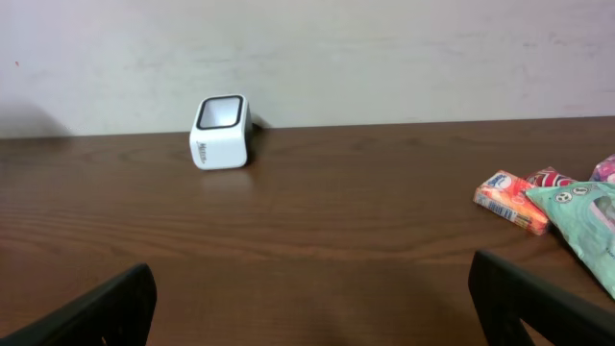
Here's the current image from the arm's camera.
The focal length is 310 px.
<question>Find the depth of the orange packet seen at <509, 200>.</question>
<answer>Around 337 millimeters.</answer>
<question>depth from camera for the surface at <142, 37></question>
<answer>About 563 millimeters.</answer>
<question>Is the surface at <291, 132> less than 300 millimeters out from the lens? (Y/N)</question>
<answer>N</answer>
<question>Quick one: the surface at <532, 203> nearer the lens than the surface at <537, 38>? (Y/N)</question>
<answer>Y</answer>
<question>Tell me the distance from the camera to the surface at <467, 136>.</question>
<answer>About 515 millimeters from the camera.</answer>
